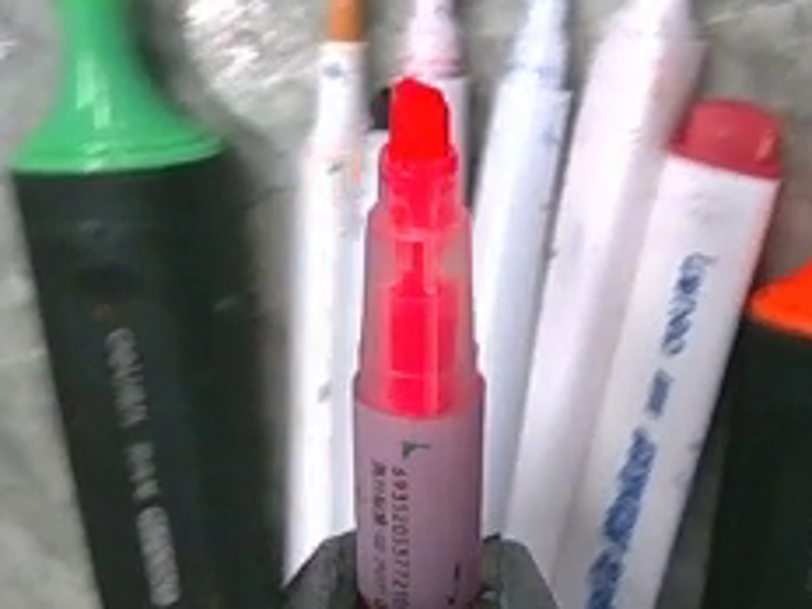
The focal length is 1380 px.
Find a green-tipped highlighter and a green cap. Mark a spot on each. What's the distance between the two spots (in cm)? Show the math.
Green-tipped highlighter: at (131, 197), depth ≈ 16.4 cm
Green cap: at (113, 120), depth ≈ 16.4 cm
Gap across the image ≈ 0.9 cm
Depth gap = 16.4 - 16.4 = 0.0 cm
Distance = √(gap across the image² + depth gap²) = √(0.9² + 0.0²) = 0.9 cm
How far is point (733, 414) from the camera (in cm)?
16.7
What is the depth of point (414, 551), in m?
0.121
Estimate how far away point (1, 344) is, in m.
0.191
